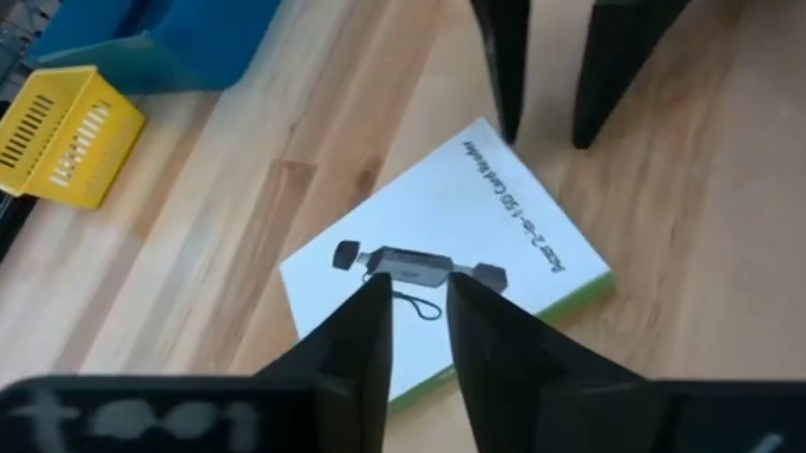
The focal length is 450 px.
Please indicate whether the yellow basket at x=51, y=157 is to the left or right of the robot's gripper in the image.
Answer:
Left.
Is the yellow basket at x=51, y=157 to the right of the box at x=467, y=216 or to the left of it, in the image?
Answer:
Left.
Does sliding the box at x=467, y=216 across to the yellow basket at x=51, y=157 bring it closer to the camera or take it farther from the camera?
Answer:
Farther.
